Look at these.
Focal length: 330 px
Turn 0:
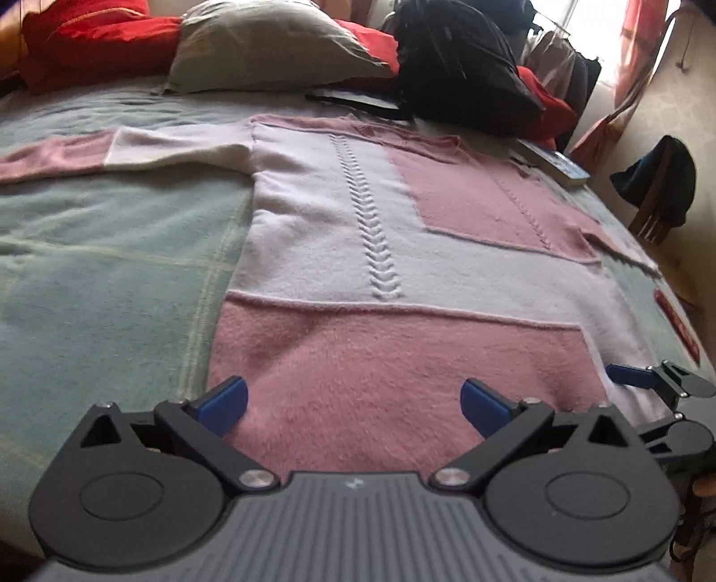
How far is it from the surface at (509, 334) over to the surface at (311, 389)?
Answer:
0.154 m
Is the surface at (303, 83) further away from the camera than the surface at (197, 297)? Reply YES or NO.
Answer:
YES
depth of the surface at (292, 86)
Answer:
0.539 m
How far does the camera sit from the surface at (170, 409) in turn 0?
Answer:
0.082 m
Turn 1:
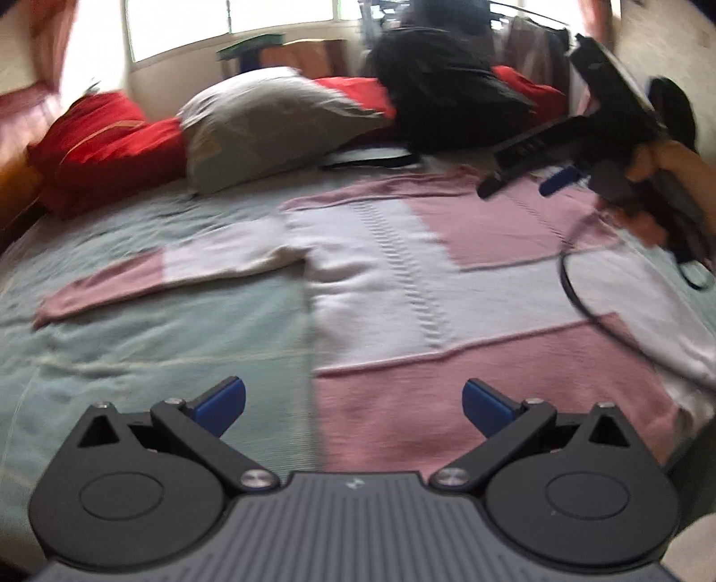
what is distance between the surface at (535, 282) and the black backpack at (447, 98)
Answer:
0.479 m
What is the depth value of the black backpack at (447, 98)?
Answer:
0.574 m
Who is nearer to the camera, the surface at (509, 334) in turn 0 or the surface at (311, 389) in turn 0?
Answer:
the surface at (311, 389) in turn 0
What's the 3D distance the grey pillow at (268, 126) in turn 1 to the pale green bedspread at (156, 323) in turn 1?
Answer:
0.503 m
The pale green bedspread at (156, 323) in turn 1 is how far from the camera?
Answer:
0.298 m
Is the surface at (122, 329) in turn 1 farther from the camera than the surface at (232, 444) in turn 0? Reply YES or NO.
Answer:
YES
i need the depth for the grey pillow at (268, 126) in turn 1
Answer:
0.614 m
